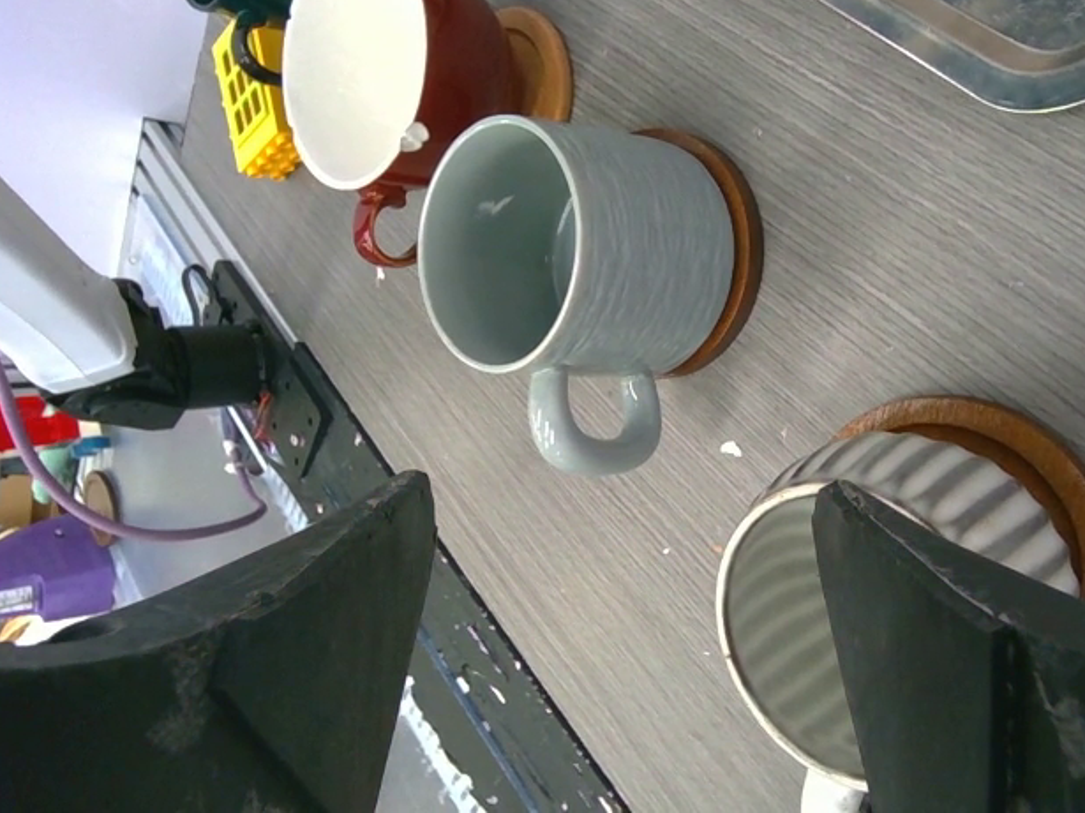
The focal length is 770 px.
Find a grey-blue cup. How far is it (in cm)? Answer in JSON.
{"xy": [583, 318], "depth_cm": 25.8}
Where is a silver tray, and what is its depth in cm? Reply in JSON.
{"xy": [1040, 36], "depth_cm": 23.8}
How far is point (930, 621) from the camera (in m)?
0.091
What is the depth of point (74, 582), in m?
0.878
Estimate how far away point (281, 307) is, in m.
0.582
